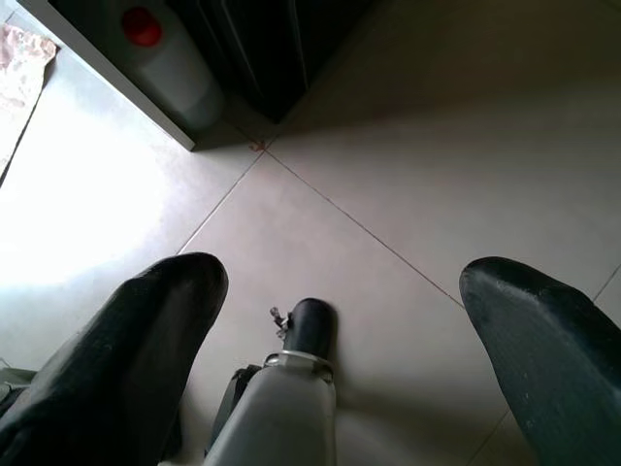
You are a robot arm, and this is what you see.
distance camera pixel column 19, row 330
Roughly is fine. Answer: Approximately 70 centimeters.
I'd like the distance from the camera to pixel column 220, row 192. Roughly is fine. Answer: Approximately 69 centimeters.
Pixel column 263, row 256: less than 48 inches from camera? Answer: Yes.
